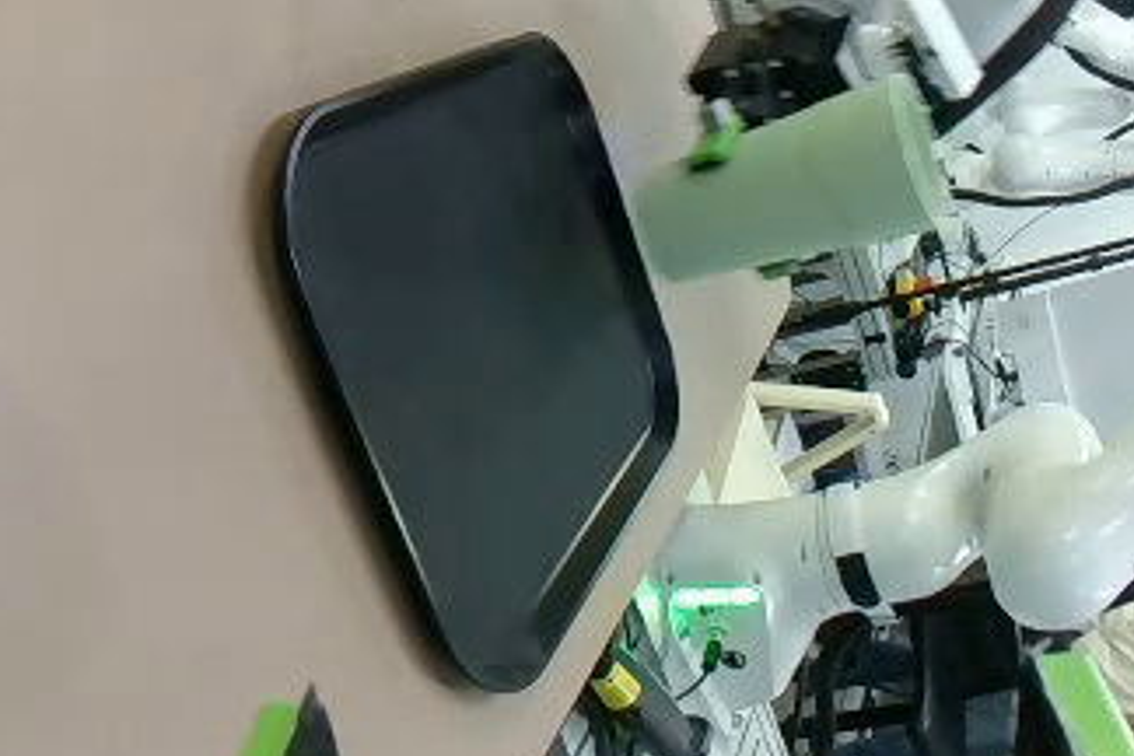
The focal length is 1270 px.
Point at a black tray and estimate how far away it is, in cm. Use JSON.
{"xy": [470, 288], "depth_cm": 59.6}
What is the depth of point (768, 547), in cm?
105.9
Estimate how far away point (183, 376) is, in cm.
39.5
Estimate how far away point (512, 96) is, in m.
0.682
